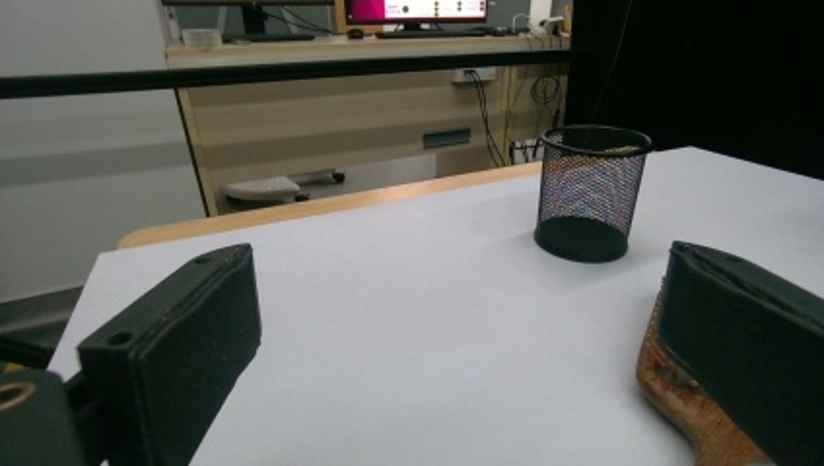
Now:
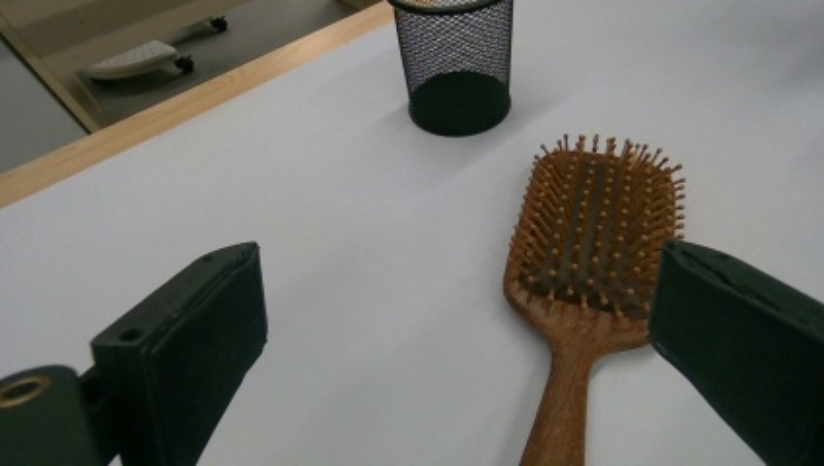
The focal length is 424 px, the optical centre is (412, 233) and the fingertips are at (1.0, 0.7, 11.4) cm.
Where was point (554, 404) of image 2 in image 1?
out of view
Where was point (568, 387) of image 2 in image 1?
out of view
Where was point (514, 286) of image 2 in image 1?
[649, 374]
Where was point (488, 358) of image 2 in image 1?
[621, 439]
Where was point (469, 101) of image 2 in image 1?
[593, 236]
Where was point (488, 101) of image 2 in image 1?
[610, 240]
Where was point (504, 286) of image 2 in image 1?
[637, 375]
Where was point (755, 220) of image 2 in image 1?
out of view
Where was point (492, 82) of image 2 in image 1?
[615, 227]
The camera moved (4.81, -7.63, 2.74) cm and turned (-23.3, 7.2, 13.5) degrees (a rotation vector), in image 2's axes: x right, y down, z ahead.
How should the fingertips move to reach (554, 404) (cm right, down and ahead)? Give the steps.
Match in image 1: out of view, so can't triangulate
Estimated depth ≈ 17.9 cm
Right of the camera = (x - centre x) · depth / focal length = (554 - 412) · 17.9 / 424 = 6.0 cm
Down from the camera = (y - centre y) · depth / focal length = (404 - 233) · 17.9 / 424 = 7.2 cm
Offset = (right, down, depth) - fingertips = (6.0, 7.2, 17.9) - (1.0, 0.7, 11.4) = (5.0, 6.5, 6.5) cm
If I closed now, would that point be between the fingertips? no
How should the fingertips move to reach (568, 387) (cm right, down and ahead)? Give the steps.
Match in image 1: out of view, so can't triangulate
Estimated depth ≈ 18.3 cm
Right of the camera = (x - centre x) · depth / focal length = (568 - 412) · 18.3 / 424 = 6.7 cm
Down from the camera = (y - centre y) · depth / focal length = (387 - 233) · 18.3 / 424 = 6.6 cm
Offset = (right, down, depth) - fingertips = (6.7, 6.6, 18.3) - (1.0, 0.7, 11.4) = (5.7, 5.9, 6.9) cm
If I closed now, would that point be between the fingertips? no
